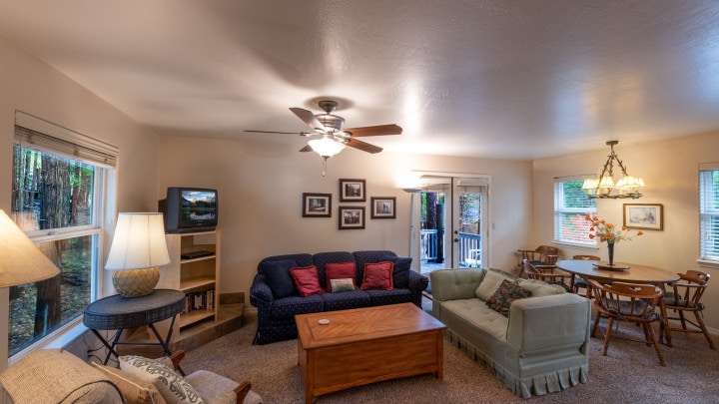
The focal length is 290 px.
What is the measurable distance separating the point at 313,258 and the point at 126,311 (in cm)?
228

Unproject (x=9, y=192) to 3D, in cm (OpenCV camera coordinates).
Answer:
(-200, -6, 168)

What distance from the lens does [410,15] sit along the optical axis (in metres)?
1.42

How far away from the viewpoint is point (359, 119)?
308cm

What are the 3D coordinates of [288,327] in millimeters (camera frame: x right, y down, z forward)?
(-821, 1447, 3373)

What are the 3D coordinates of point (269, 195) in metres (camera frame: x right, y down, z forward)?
(-1.33, -0.10, 4.31)

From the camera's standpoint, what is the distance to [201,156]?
406 centimetres

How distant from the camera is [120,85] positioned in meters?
2.30

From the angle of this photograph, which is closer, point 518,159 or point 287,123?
point 287,123

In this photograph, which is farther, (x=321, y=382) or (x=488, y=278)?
(x=488, y=278)

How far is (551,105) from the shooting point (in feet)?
8.70

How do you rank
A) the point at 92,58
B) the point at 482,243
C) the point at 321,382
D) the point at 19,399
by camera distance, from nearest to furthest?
the point at 19,399 < the point at 92,58 < the point at 321,382 < the point at 482,243

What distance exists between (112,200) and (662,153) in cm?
662

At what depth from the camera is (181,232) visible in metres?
3.27

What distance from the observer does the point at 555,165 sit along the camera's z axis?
5.33m

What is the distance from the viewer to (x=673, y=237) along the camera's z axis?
12.6 ft

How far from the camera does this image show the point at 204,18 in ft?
4.76

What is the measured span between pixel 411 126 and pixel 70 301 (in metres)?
3.59

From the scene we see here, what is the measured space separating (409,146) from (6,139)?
13.1ft

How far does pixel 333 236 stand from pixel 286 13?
11.4 ft

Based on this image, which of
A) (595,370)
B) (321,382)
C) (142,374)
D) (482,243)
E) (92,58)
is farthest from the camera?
(482,243)

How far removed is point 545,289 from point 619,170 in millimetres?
2986

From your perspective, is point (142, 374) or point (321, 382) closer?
point (142, 374)
